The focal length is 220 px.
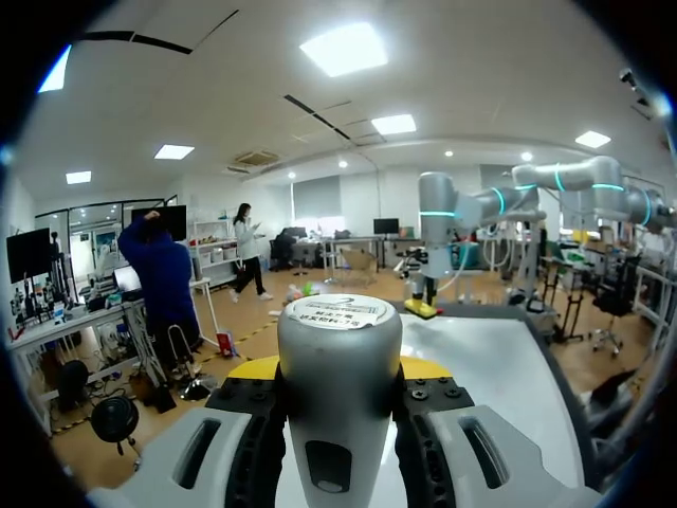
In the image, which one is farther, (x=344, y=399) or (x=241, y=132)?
(x=241, y=132)

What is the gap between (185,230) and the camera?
1.836 meters

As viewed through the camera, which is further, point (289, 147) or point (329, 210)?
point (329, 210)

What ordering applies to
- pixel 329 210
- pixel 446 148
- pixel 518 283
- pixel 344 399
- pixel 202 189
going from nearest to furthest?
pixel 344 399
pixel 518 283
pixel 446 148
pixel 202 189
pixel 329 210

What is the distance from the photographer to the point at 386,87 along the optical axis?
1897 mm

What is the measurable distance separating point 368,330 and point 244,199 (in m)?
5.661

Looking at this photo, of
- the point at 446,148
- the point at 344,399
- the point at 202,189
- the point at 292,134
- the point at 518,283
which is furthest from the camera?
the point at 202,189

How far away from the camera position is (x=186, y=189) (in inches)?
147.10

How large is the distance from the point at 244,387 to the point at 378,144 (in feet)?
14.164

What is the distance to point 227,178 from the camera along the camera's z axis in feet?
14.818

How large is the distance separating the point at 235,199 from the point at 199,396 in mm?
4590

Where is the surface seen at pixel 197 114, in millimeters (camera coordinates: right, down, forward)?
(-1761, -1768, 1810)

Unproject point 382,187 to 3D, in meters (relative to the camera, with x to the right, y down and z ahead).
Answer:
(0.914, -1.772, 5.093)

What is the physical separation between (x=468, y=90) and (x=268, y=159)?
3799mm

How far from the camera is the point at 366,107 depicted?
2393 millimetres

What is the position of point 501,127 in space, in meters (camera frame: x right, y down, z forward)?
(2.530, -2.159, 2.427)

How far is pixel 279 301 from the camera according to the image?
342.5 centimetres

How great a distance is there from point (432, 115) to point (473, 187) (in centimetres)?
251.1

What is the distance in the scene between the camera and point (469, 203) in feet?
1.816

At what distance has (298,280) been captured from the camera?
458.4 cm

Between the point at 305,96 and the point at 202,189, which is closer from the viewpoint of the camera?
the point at 305,96

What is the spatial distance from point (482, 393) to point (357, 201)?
17.505 ft

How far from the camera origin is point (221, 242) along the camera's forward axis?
427.8 centimetres
